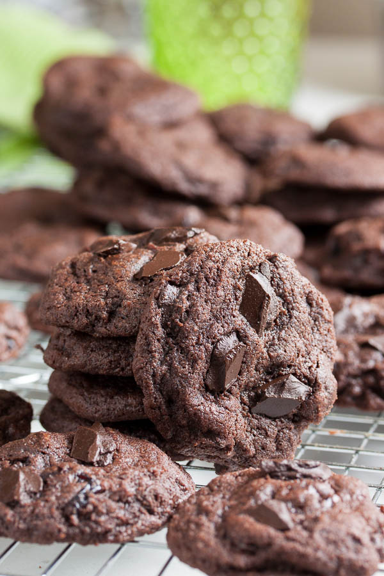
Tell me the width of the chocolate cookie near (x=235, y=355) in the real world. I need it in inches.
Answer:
approx. 2.8 inches
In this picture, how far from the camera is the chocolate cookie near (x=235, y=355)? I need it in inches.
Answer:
approx. 13.9 inches
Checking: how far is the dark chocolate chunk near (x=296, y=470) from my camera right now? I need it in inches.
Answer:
approx. 13.2 inches
